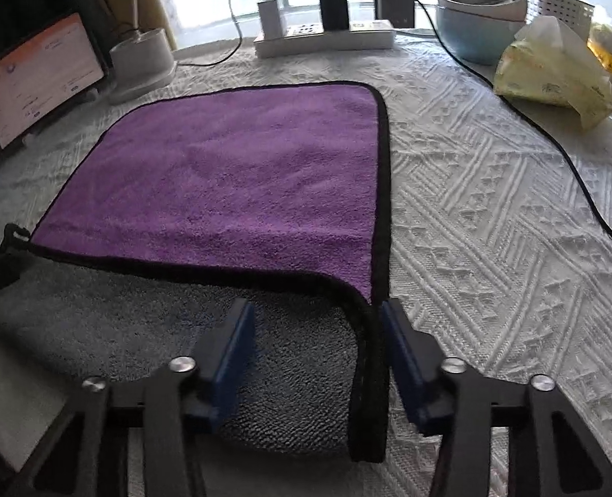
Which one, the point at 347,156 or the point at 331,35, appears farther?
the point at 331,35

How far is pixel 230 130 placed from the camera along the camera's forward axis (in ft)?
0.793

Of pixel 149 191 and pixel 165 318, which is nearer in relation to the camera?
pixel 165 318

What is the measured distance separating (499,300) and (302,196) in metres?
0.123

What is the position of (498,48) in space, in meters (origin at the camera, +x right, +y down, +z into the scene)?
(0.217, -0.221, 0.247)

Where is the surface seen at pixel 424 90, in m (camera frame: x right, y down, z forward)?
(0.113, -0.149, 0.256)

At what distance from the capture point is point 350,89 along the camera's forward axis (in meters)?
0.262

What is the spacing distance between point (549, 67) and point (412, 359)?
0.274m

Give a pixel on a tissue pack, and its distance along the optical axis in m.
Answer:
(555, 79), 0.172 m

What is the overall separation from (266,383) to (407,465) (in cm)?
6.5

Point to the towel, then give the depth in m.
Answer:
(230, 175), 0.205 m

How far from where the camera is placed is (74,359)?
0.121m

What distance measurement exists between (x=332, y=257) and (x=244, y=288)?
1.79 inches

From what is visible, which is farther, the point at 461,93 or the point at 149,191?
the point at 461,93

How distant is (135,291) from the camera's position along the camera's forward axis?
15.3cm

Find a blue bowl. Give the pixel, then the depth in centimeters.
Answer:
[479, 12], 22.0 centimeters

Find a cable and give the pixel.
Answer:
(590, 195)

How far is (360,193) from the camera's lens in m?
0.178

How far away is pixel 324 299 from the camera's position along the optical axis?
0.135m

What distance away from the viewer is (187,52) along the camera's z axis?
1.412 ft

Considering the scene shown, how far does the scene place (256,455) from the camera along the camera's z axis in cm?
10.7
